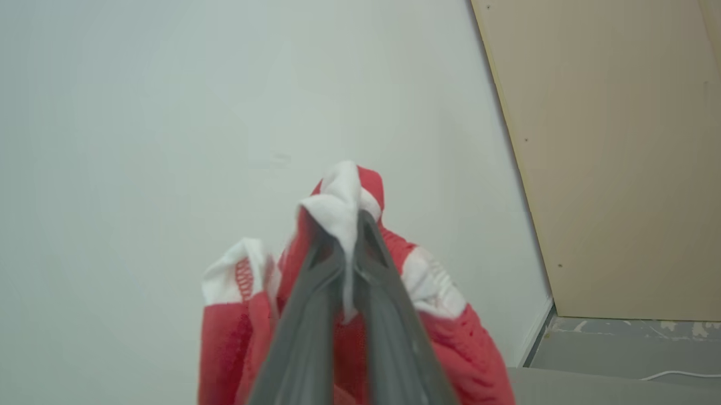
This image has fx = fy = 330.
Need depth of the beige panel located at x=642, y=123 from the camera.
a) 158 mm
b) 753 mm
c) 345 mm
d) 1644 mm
b) 753 mm
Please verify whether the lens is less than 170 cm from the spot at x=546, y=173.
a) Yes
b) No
a) Yes
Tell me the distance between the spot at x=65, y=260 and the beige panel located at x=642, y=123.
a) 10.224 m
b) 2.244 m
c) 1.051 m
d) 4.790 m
c) 1.051 m
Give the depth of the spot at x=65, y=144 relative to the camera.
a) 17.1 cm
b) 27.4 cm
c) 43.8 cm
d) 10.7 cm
b) 27.4 cm
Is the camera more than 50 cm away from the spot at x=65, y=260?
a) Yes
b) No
b) No
